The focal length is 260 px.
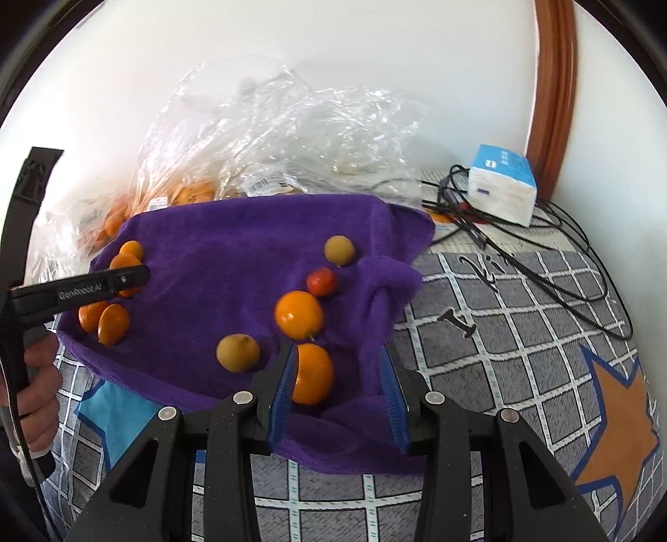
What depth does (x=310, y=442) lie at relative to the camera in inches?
4.13

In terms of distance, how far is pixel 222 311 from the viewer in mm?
192

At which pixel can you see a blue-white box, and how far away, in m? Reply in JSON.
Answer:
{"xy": [502, 184], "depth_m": 0.237}

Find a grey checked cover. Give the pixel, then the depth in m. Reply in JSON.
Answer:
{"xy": [500, 334], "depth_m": 0.163}

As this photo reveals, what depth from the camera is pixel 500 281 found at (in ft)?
0.655

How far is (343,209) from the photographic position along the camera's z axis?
0.770 feet

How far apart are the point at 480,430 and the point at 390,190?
275mm

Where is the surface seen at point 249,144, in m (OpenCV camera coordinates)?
(-0.121, -0.189, 0.296)

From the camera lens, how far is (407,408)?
69mm

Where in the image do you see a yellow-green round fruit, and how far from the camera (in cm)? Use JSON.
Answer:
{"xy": [238, 352], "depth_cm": 14.8}

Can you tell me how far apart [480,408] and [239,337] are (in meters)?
0.157

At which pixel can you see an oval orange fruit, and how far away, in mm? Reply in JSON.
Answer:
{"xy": [313, 375], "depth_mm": 131}

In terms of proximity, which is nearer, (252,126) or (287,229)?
(287,229)

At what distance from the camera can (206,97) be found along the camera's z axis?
24.5 cm

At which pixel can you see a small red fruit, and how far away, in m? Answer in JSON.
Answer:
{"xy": [322, 282], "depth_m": 0.184}

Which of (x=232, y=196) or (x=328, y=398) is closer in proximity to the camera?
(x=328, y=398)

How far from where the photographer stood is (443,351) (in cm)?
15.8

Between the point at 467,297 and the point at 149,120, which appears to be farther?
the point at 149,120

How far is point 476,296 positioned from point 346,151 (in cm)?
23.5

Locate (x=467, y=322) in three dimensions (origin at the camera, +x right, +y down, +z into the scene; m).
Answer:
(0.092, 0.028, 0.167)

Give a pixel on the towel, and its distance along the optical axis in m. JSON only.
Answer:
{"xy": [234, 250], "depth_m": 0.243}

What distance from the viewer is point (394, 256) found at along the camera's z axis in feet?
0.659
